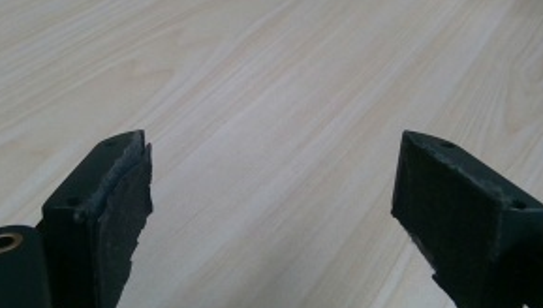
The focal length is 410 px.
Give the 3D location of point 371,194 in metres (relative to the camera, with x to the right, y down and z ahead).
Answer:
(0.047, 0.019, 0.201)

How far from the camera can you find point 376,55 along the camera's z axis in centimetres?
25.9

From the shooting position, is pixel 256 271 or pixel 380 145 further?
pixel 380 145

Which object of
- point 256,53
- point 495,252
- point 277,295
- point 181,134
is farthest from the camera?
point 256,53

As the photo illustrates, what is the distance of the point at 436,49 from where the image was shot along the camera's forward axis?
0.889 feet

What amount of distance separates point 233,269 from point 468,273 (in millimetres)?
108

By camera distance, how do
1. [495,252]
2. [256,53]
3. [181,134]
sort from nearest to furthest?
[495,252], [181,134], [256,53]

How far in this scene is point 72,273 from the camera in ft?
0.220

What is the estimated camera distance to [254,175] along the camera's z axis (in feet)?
0.648

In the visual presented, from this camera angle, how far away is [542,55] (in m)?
0.282

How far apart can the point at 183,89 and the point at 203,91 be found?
12 mm

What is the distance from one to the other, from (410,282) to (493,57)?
6.79 inches

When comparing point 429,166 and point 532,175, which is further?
point 532,175

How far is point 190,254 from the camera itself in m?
0.172

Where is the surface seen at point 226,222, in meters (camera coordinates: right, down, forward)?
(-0.020, 0.030, 0.182)

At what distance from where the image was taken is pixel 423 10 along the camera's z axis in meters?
0.294

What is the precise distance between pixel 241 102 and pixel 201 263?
91 mm

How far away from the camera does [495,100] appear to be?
250 mm

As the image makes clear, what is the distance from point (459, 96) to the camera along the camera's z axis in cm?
24.8

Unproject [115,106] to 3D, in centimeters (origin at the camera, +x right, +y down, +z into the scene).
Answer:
(-8.3, -2.5, 20.9)

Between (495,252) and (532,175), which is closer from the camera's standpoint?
(495,252)

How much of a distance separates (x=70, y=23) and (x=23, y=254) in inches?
8.69

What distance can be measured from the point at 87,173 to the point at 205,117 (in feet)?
0.456
